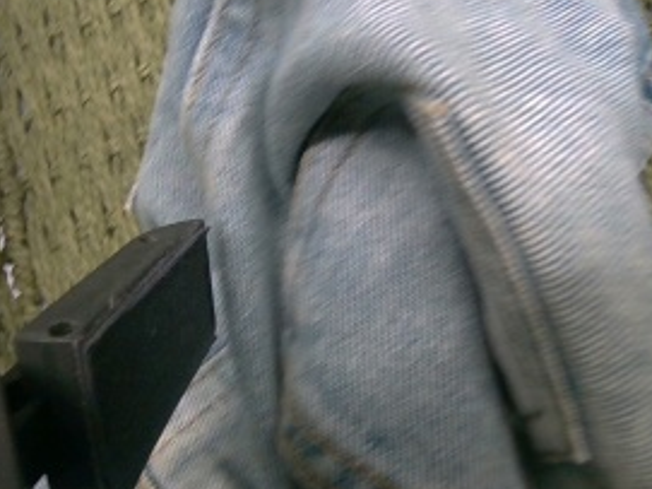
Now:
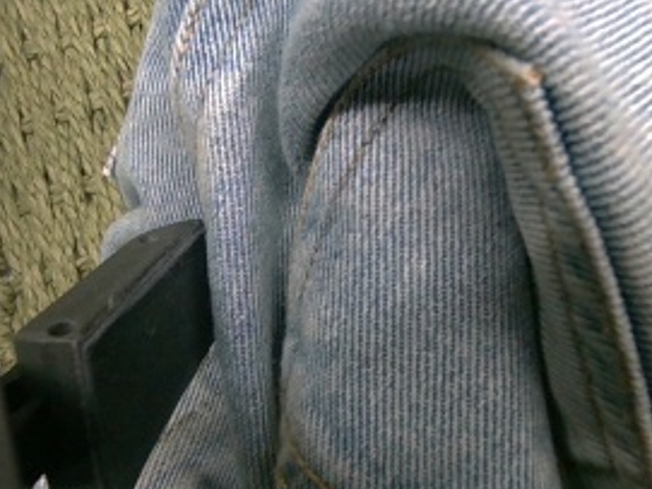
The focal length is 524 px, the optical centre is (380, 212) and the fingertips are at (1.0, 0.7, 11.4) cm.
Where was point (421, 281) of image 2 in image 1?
[383, 270]
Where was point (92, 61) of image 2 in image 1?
[109, 112]
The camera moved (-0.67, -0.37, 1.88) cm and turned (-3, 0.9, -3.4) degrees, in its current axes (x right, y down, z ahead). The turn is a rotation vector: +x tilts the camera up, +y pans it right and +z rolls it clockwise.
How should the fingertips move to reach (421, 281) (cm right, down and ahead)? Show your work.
In image 1: (383, 270)
Lens distortion: small
Corrected for the turn = (383, 270) rotated by (3, -0.9, 3.4) degrees = (372, 242)
Parallax in x = 372 - 421 = -49 px
Pixels from centre = 372 - 380 = -8 px
Depth = (focal length * move right - pixels from centre * move ahead) / parallax = (524 * (-0.67) - (-8) * 1.88) / (-49) = (-351.08 - (-15.04)) / (-49) = -336.04 / (-49) = 6.9 cm
Right of the camera = (x - centre x) * depth / focal length = (421 - 380) * 6.9 / 524 = 0.5 cm
Down from the camera = (y - centre y) * depth / focal length = (281 - 212) * 6.9 / 524 = 0.9 cm
From the fingertips = (right, down, depth) - fingertips = (0.5, 0.9, 6.9) - (1.0, 0.7, 11.4) = (-0.5, 0.2, -4.5) cm
If I closed now, would that point be between the fingertips? maybe
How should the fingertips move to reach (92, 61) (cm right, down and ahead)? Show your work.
In image 1: (109, 112)
Lens distortion: small
Corrected for the turn = (109, 112) rotated by (3, -0.9, 3.4) degrees = (102, 66)
Parallax in x = 102 - 92 = 10 px
Pixels from centre = 102 - 380 = -278 px
Depth = (focal length * move right - pixels from centre * move ahead) / parallax = (524 * (-0.67) - (-278) * 1.88) / 10 = (-351.08 - (-522.64)) / 10 = 171.56 / 10 = 17.2 cm
Right of the camera ≈ -9.6 cm
Down from the camera ≈ -5.0 cm
From the fingertips = (right, down, depth) - fingertips = (-9.6, -5.0, 17.2) - (1.0, 0.7, 11.4) = (-10.6, -5.7, 5.8) cm
If I closed now, would that point be between the fingertips? no
